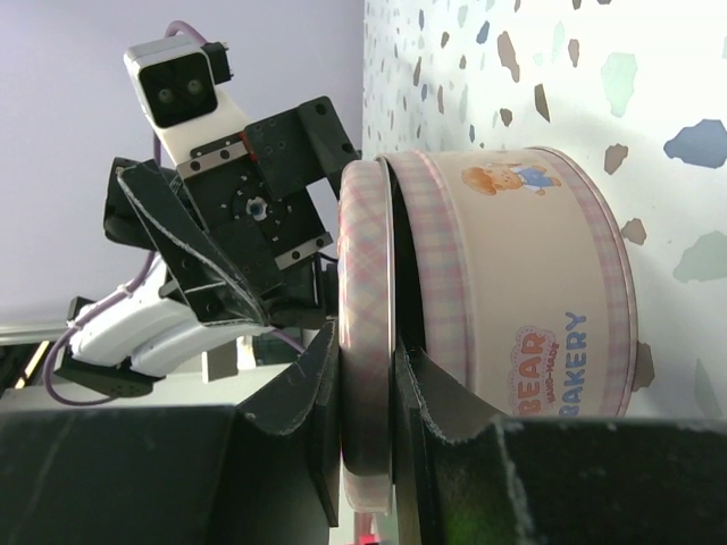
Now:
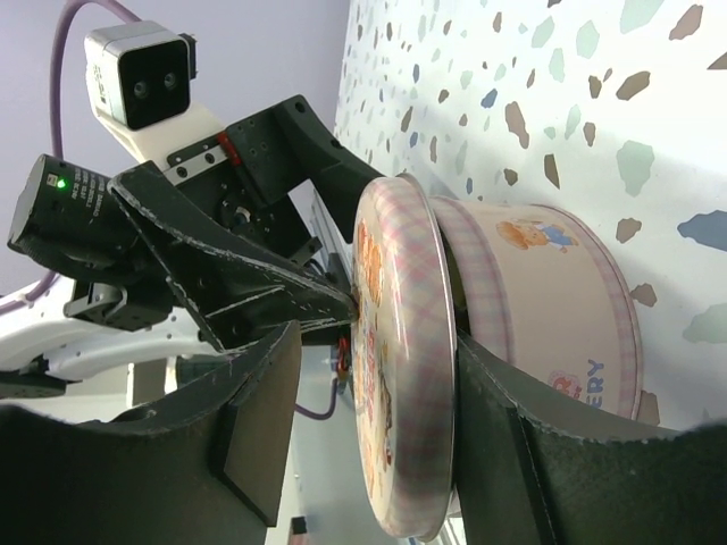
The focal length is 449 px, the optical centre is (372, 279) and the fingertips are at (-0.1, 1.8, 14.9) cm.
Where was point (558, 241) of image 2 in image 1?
[535, 183]
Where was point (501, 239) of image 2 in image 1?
[465, 186]
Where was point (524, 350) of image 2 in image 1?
[482, 305]
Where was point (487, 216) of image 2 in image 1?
[459, 163]
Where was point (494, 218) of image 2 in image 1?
[464, 165]
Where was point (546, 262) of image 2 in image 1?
[517, 208]
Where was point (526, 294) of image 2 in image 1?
[489, 247]
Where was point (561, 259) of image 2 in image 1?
[536, 203]
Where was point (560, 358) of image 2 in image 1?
[529, 312]
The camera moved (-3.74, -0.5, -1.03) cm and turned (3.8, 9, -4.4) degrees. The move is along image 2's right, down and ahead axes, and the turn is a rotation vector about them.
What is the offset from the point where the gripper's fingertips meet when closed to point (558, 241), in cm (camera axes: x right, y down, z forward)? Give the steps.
In image 1: (535, 183)
Lens distortion: small
Without the rotation = (535, 183) rotated by (-3.8, -9, 4.4) degrees = (463, 227)
Parallax in x = 463 − 558 = -95 px
Pixels from centre = 463 − 372 = 91 px
Depth = (focal length × move right − pixels from centre × move ahead) ÷ parallax = (449 × (-3.74) − 91 × (-1.03)) ÷ (-95) = (-1679.26 − (-93.73)) ÷ (-95) = -1585.53 ÷ (-95) = 16.7 cm
Right of the camera = (x − centre x) × depth ÷ focal length = (558 − 372) × 16.7 ÷ 449 = 6.9 cm
Down from the camera = (y − centre y) × depth ÷ focal length = (241 − 279) × 16.7 ÷ 449 = -1.4 cm
From the fingertips = (right, down, depth) − fingertips = (6.9, -1.4, 16.7) − (-0.1, 1.8, 14.9) = (7.0, -3.2, 1.8) cm
Between the fingers? no
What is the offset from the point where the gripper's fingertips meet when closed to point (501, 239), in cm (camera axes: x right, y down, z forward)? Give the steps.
In image 1: (465, 186)
Lens distortion: small
Without the rotation = (465, 186) rotated by (-3.8, -9, 4.4) degrees = (398, 223)
Parallax in x = 398 − 501 = -103 px
Pixels from centre = 398 − 372 = 26 px
Depth = (focal length × move right − pixels from centre × move ahead) ÷ parallax = (449 × (-3.74) − 26 × (-1.03)) ÷ (-103) = (-1679.26 − (-26.78)) ÷ (-103) = -1652.48 ÷ (-103) = 16.0 cm
Right of the camera = (x − centre x) × depth ÷ focal length = (501 − 372) × 16.0 ÷ 449 = 4.6 cm
Down from the camera = (y − centre y) × depth ÷ focal length = (239 − 279) × 16.0 ÷ 449 = -1.4 cm
From the fingertips = (right, down, depth) − fingertips = (4.6, -1.4, 16.0) − (-0.1, 1.8, 14.9) = (4.7, -3.2, 1.1) cm
Between the fingers? no
